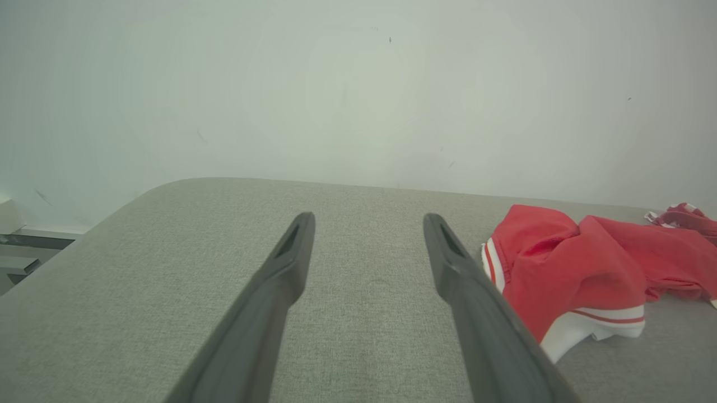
Do you think pixel (600, 309) or pixel (95, 277) is closer to the camera? Pixel (600, 309).
How far off is pixel (480, 114) from pixel (380, 80)? 23.8 cm.
distance from camera to pixel (162, 176)? 65.1 cm.
I'm checking: pixel (380, 80) further than 98 cm from the camera? (Y/N) N.
